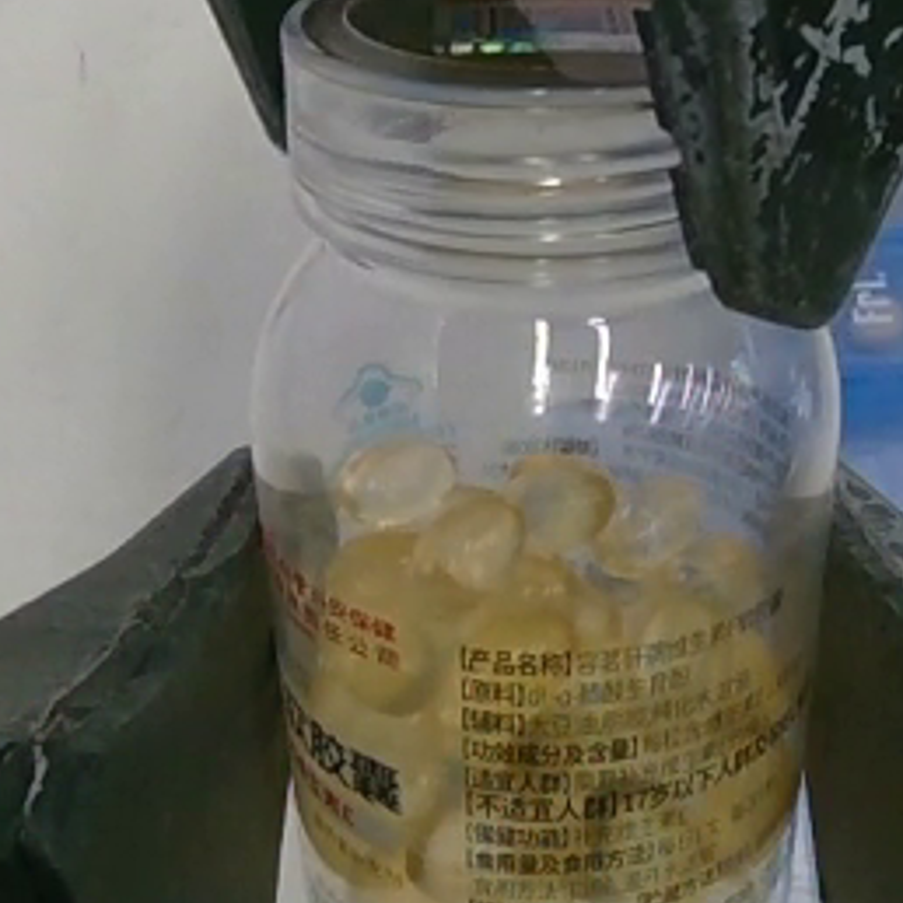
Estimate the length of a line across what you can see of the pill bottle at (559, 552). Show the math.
Real size ≈ 4.6 cm
Endpoints: (267, 552), (824, 552)
Size in the image = 824 - 267 = 557 px
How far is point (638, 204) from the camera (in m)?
0.092
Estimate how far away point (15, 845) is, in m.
0.067
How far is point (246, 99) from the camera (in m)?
0.312
